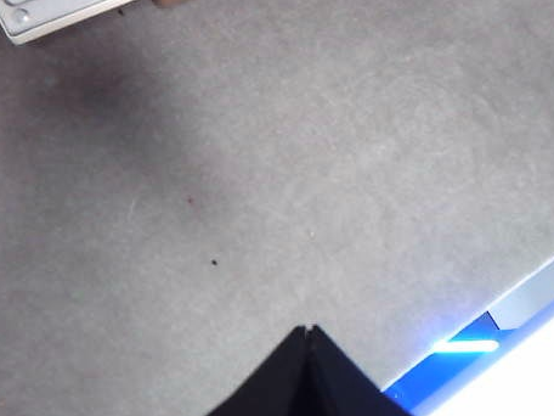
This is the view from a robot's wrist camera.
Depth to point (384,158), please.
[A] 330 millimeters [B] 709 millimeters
[A]
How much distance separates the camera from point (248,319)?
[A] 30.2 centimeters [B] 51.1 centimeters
[A]
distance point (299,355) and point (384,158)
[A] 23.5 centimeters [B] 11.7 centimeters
[A]
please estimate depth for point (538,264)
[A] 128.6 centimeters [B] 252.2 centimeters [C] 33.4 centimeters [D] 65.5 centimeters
[C]
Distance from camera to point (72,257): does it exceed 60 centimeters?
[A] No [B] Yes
[A]
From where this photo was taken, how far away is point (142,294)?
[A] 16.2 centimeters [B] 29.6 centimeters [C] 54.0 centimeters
[B]
